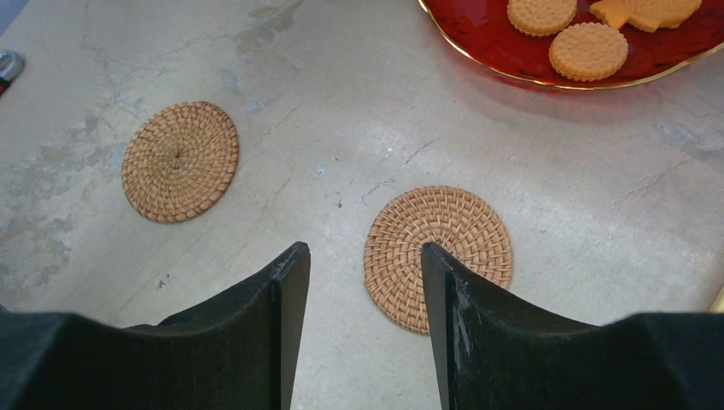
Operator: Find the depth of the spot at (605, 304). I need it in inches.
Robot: About 8.8 in.
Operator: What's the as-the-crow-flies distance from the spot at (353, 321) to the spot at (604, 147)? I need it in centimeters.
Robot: About 20.6 cm.
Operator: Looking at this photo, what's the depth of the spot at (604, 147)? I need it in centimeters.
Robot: About 24.9 cm.
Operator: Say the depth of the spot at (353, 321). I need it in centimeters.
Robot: About 25.0 cm.
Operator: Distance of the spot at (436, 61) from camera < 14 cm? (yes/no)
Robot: No.
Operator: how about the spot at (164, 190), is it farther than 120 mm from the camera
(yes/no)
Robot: Yes.
